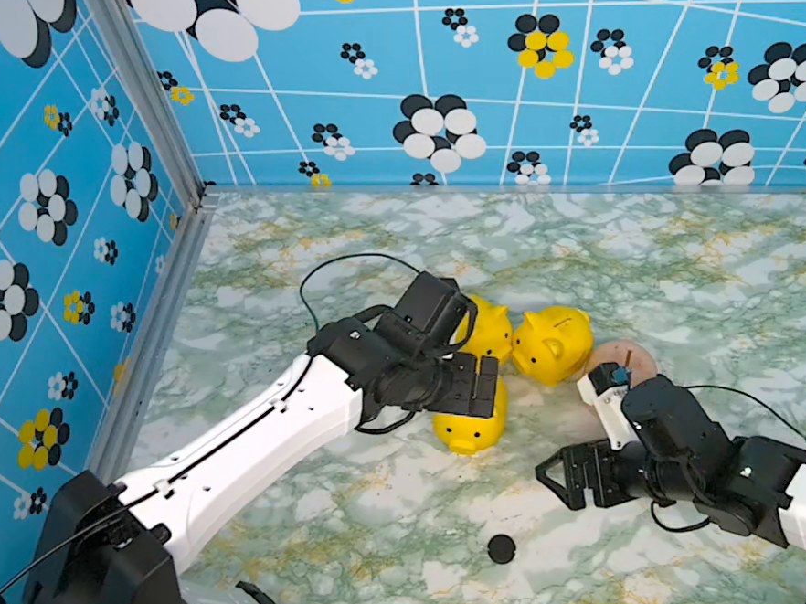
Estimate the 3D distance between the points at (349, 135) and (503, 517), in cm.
68.0
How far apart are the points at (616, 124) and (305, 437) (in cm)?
83.5
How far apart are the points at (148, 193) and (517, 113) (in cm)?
63.7
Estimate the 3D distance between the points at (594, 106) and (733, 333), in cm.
43.0
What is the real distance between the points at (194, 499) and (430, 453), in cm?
50.2
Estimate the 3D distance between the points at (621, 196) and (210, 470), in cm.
91.6
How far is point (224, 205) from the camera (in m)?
1.214
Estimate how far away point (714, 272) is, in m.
1.113
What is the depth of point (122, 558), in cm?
40.4
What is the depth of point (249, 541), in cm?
84.9
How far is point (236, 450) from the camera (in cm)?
48.1
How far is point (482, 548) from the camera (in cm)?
84.0
